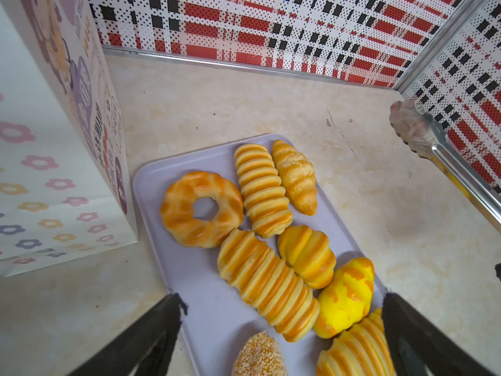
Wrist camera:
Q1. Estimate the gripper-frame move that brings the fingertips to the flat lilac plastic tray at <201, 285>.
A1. 9.7 cm to the left, then 13.1 cm down, then 12.0 cm forward

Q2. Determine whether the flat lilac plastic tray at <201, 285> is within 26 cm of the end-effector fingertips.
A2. yes

